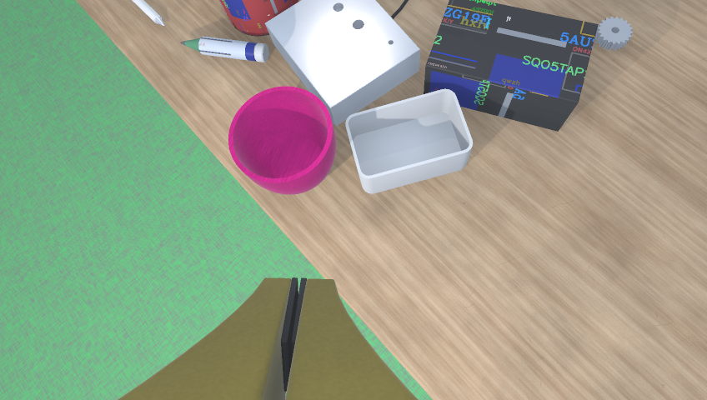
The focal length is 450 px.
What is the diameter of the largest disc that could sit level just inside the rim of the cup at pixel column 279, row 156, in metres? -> around 0.07m
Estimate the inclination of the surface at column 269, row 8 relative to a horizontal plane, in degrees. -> around 90 degrees
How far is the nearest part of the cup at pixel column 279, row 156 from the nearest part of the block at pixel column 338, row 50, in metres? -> around 0.01m
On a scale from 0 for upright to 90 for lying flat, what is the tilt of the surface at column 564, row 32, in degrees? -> around 90 degrees
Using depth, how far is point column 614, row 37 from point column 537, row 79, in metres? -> around 0.11m
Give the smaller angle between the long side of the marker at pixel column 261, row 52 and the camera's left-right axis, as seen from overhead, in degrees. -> around 12 degrees
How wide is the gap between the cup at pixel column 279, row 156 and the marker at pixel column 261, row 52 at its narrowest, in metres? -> around 0.08m
